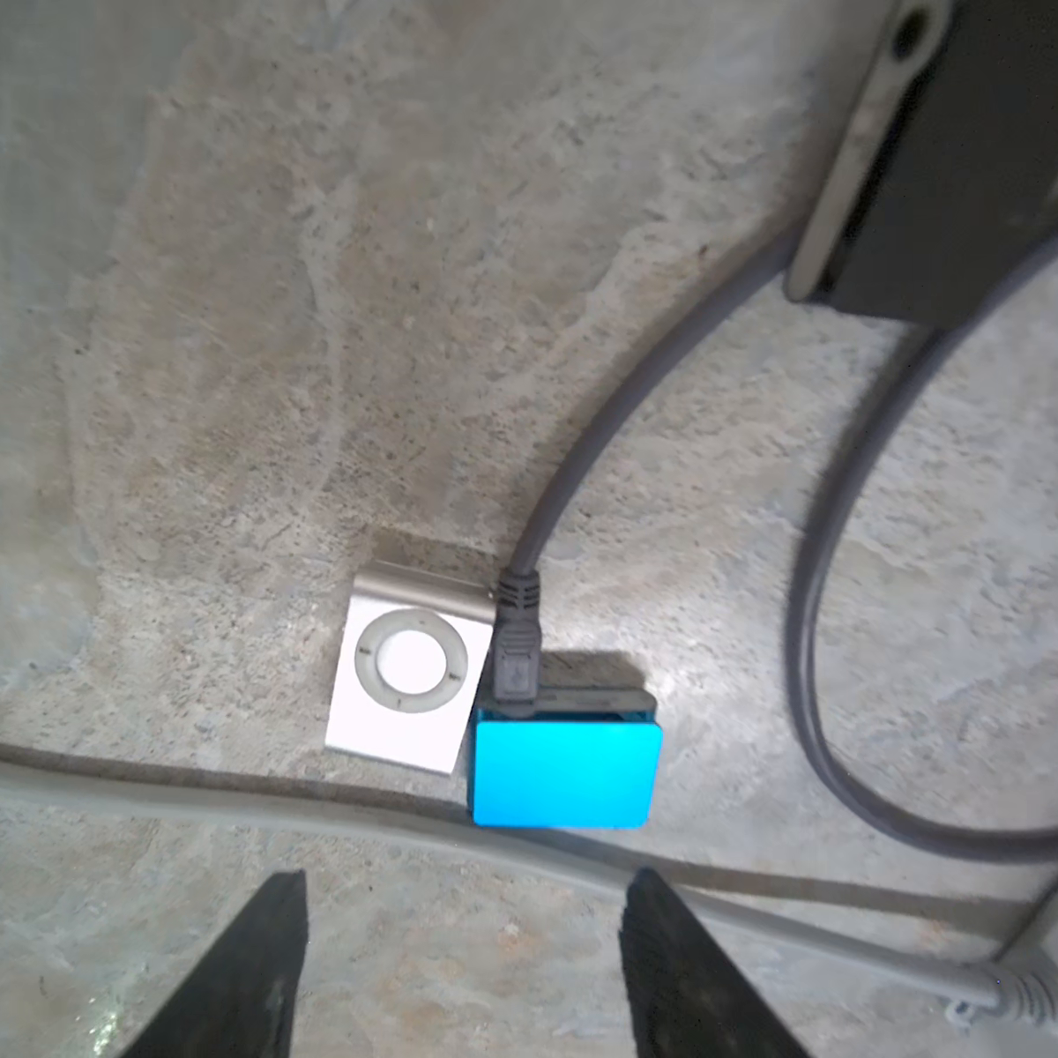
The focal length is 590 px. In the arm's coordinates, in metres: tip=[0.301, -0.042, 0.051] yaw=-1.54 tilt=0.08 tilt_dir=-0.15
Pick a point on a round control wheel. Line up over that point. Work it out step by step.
Round control wheel: at (411, 651)
Going straight down, the gripper lands at: (464, 752)
Error right in the picture ~ -0.010 m
Error up in the picture ~ 0.023 m
Picture right, in the arm's axes = (cos(yaw), sin(yaw)) = (cos(-1.54), sin(-1.54)) = (0.031, -1.000)
Picture up, in the arm's axes = (-sin(yaw), cos(yaw)) = (1.000, 0.031)
Move = error right * picture right + error up * picture up = -0.010 * (0.031, -1.000) + 0.023 * (1.000, 0.031) = (0.023, 0.011) m
Goal = tip + move = (0.301, -0.042) + (0.023, 0.011) = (0.324, -0.031) m
Distance to move = sqrt(0.023**2 + 0.011**2) = 0.025 m
Lined up already (within 0.02 m)? 0.025 >= 0.02, so no
